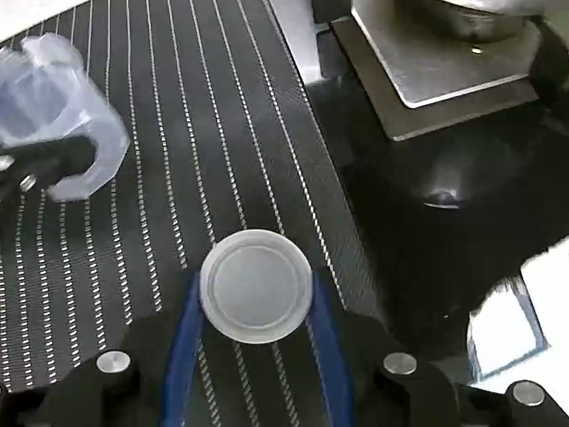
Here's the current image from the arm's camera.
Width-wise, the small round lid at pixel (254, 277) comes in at 3.2 centimeters.
